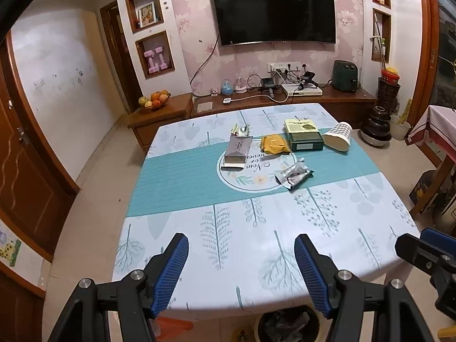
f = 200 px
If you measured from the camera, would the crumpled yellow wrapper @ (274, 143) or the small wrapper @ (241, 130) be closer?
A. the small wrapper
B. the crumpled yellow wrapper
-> B. the crumpled yellow wrapper
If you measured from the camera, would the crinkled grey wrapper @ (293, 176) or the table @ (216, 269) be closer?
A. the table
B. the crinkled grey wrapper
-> A. the table
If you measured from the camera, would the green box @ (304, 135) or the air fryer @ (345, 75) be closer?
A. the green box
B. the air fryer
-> A. the green box
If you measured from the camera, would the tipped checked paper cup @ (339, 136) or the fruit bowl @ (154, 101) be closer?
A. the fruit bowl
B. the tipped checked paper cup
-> B. the tipped checked paper cup
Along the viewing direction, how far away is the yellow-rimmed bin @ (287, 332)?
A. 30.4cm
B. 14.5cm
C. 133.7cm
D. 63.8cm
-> D. 63.8cm
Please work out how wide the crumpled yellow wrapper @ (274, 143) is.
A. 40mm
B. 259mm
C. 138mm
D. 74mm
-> D. 74mm
